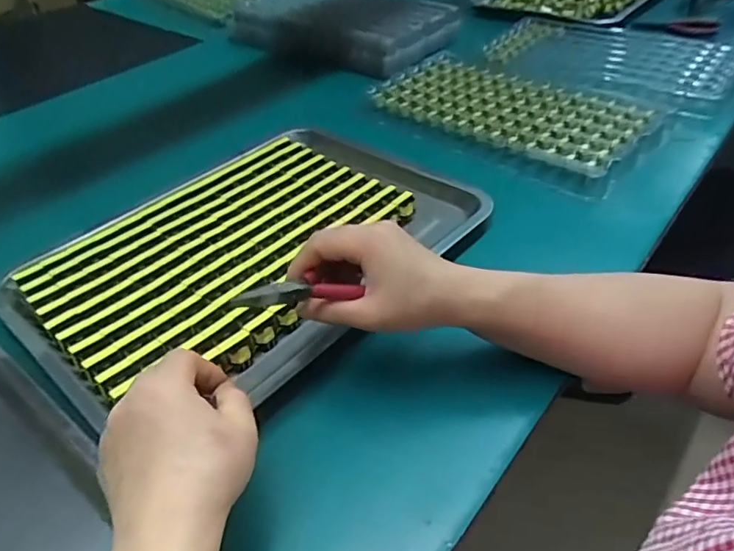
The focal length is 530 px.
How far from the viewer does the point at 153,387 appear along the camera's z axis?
0.255m

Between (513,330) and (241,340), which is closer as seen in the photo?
(513,330)

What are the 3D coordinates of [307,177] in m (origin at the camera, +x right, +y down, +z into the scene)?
(-0.063, -0.104, 0.564)

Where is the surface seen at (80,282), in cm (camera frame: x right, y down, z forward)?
(-24.6, 0.6, 45.2)

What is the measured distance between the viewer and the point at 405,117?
68.1cm

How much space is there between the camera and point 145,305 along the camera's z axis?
1.392 feet

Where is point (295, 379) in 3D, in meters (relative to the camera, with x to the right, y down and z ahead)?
(-0.052, 0.075, 0.381)

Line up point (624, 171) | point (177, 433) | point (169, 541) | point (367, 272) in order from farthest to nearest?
point (624, 171) → point (367, 272) → point (177, 433) → point (169, 541)

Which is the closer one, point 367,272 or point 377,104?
point 367,272

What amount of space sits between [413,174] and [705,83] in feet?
1.350

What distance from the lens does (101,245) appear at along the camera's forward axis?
487 mm

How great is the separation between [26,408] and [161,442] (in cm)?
18.5

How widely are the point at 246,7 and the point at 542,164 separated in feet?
2.060

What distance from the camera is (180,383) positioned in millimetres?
265

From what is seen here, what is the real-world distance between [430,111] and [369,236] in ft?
1.291

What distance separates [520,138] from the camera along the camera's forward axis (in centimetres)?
60.9

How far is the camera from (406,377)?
0.392 meters

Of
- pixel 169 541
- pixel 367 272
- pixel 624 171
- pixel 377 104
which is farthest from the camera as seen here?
pixel 377 104

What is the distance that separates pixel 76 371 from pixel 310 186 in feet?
0.910

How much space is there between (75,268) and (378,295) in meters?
0.298

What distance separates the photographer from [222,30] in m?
0.961

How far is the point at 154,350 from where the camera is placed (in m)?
0.384

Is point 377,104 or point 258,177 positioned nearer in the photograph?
point 258,177
